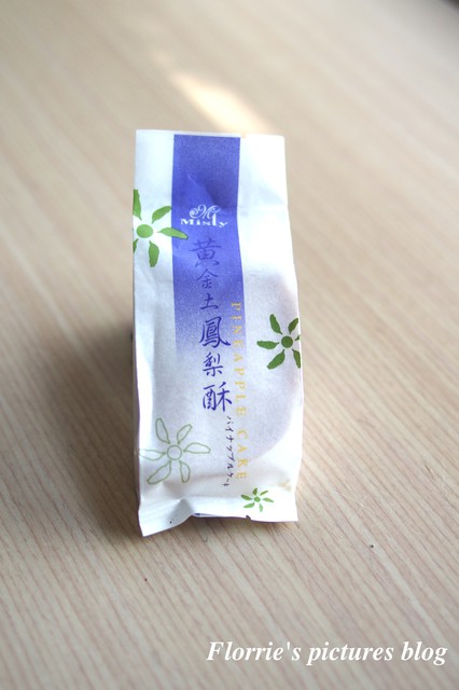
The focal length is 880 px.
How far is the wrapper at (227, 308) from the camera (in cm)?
30.4
